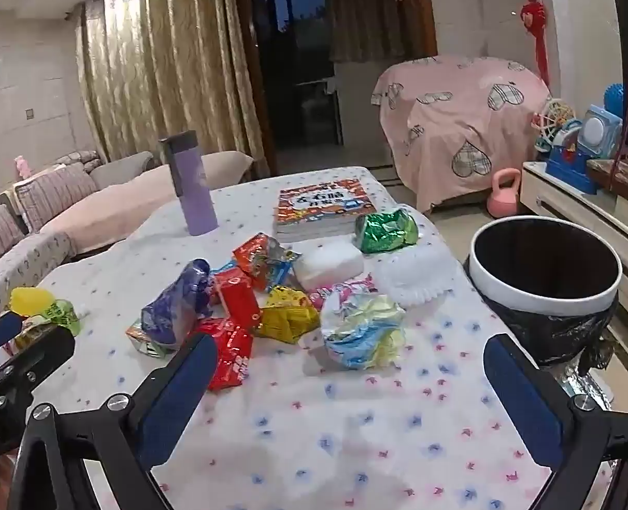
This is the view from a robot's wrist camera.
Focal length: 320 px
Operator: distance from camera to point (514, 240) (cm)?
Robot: Close to 38.5 cm.
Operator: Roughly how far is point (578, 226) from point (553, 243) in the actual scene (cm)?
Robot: Roughly 4.8 cm.
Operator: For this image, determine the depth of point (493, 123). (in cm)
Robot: About 125.2 cm from the camera.
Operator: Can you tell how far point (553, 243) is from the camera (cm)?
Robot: Its depth is about 36.1 cm.
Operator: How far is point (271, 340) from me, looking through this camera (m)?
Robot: Maybe 0.312 m.
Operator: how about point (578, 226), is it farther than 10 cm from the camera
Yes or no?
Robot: yes
